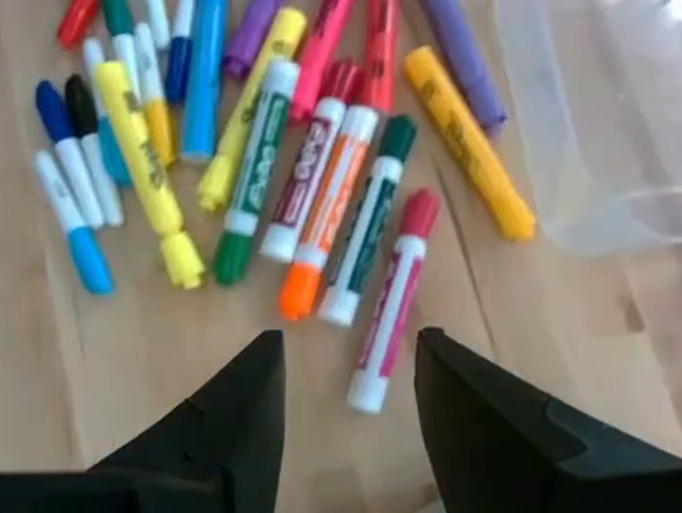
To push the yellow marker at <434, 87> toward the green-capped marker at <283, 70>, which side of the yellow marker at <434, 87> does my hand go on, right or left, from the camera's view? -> right
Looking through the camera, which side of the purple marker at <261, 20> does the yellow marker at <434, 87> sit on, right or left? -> right
